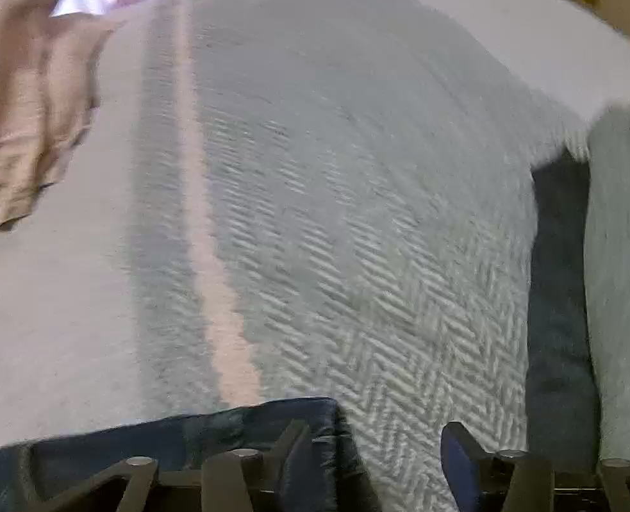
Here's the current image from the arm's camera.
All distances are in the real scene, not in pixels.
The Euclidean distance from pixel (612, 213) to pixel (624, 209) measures 7 mm.
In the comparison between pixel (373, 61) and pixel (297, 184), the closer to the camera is pixel (297, 184).
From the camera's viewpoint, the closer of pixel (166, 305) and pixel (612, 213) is pixel (612, 213).
